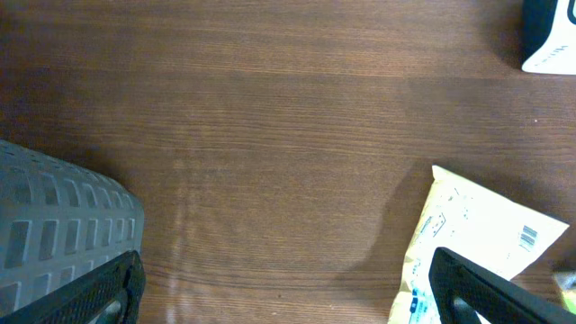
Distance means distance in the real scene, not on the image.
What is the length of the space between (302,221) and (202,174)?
13.8 cm

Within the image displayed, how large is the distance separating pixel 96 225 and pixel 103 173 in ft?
0.481

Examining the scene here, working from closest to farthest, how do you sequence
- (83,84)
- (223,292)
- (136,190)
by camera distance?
(223,292) → (136,190) → (83,84)

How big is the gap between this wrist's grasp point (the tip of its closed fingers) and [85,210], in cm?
21.4

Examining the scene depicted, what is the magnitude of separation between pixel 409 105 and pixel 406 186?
0.344 ft

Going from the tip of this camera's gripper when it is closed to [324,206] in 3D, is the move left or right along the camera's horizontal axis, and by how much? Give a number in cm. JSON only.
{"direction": "right", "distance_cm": 4.4}

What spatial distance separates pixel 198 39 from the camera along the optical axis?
0.399 meters

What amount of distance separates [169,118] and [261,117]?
0.120 m

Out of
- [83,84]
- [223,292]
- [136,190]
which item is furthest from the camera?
[83,84]

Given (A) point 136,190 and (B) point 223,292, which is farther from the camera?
(A) point 136,190

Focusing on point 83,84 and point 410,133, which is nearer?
point 410,133

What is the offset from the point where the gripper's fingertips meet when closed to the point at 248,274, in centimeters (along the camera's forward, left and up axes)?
(25.0, 4.7, -9.8)

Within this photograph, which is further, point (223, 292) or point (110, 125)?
point (110, 125)

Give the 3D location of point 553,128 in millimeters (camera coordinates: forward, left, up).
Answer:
(364, -332, 43)

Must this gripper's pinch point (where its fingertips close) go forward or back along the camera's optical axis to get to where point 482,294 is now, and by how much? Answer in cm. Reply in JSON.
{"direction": "back", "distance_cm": 2.6}

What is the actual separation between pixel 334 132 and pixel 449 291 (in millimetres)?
299

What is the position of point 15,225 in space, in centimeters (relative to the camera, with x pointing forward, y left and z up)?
(17.0, 16.1, -3.7)

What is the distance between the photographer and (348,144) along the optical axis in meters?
0.368

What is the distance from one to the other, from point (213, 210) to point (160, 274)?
0.320ft

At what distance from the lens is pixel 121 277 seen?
85 mm

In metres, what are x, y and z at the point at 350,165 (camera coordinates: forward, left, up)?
(0.363, -0.076, -0.003)

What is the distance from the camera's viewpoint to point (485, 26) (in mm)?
390

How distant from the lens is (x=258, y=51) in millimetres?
393

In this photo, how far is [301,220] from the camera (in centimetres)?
35.4

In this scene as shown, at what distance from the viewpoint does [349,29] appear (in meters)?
0.395

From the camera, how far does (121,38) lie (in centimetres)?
40.3

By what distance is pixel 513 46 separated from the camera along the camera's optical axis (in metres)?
0.384
